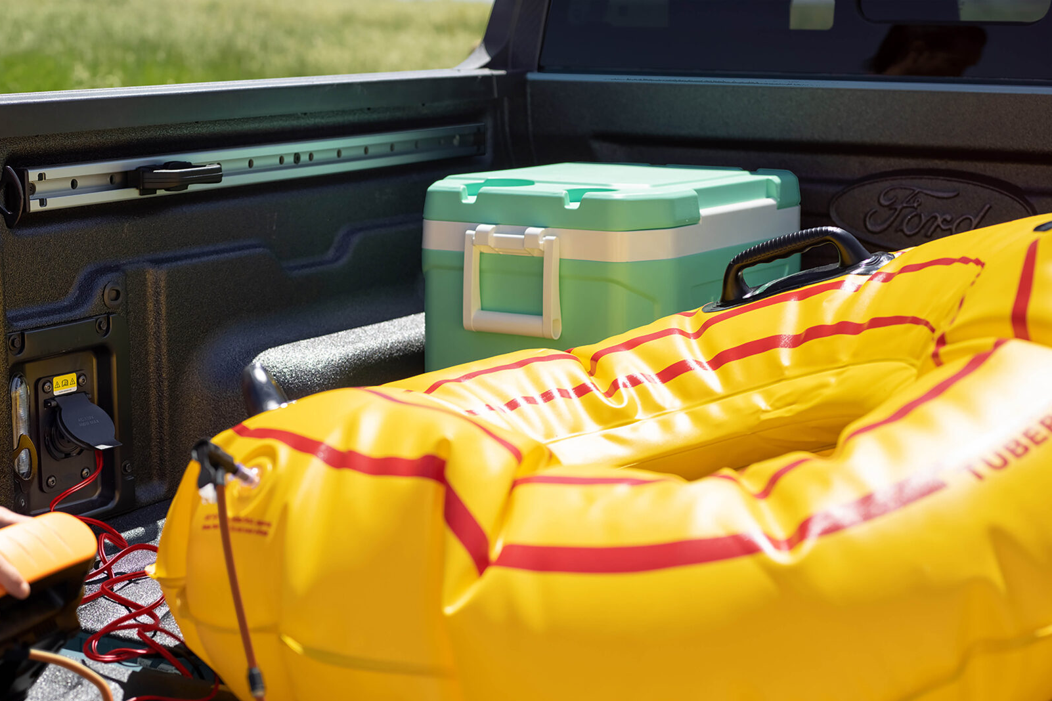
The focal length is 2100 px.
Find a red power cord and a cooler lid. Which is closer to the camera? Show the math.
Red power cord: pixel (124, 621), depth ≈ 214.6 cm
Cooler lid: pixel (602, 194), depth ≈ 244.3 cm
Compare the depths: 214.6 < 244.3
Closer: red power cord
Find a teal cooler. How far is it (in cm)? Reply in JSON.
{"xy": [586, 250], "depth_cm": 246.0}
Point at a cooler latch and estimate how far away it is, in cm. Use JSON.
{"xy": [513, 249], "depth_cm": 250.3}
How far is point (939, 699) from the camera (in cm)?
165.4
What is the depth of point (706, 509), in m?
1.699
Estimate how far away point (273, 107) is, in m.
2.475
